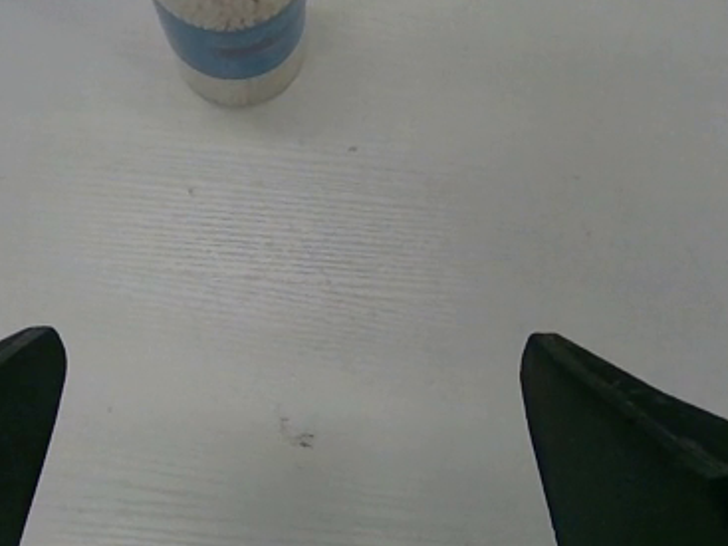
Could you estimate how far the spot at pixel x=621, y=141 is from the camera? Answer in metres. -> 0.358 m.
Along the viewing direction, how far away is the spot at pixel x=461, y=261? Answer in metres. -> 0.346 m.
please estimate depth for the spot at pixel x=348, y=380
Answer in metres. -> 0.337 m.
